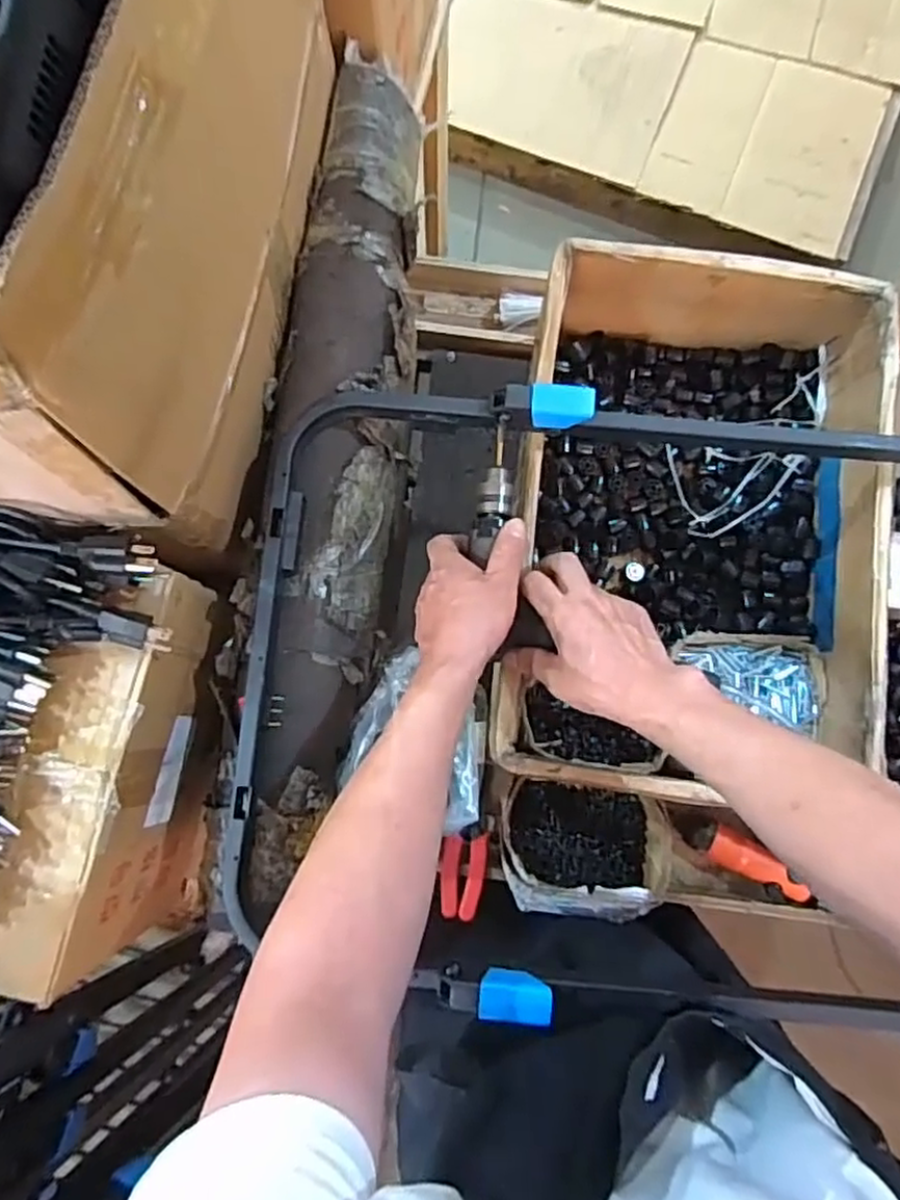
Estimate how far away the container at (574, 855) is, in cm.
76.6
